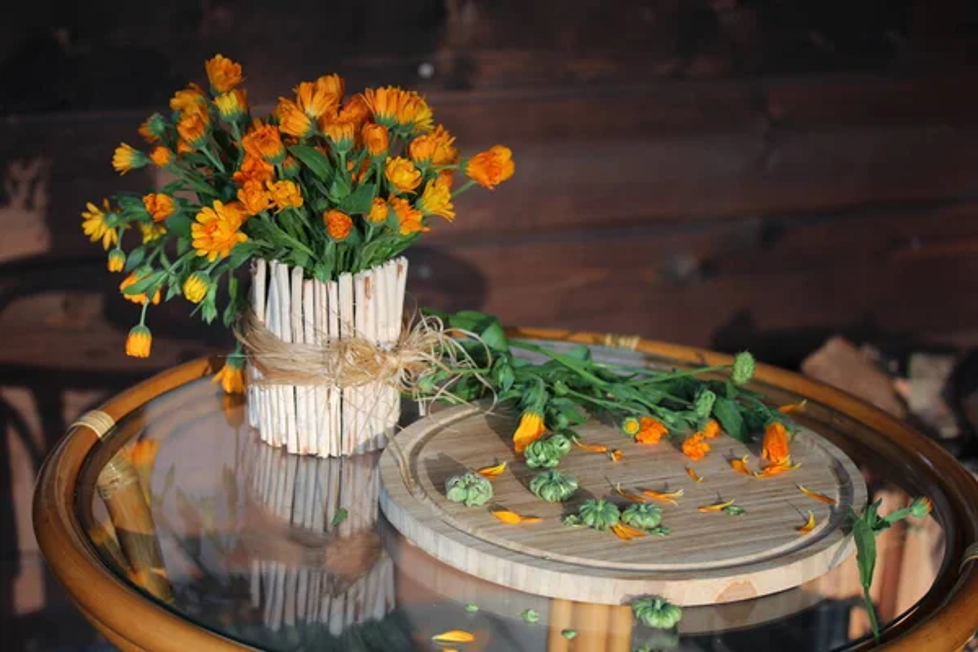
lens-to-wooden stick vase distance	122cm
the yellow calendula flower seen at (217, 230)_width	4cm
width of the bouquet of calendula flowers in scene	28cm
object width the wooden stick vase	10cm
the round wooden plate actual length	29cm
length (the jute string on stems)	16cm
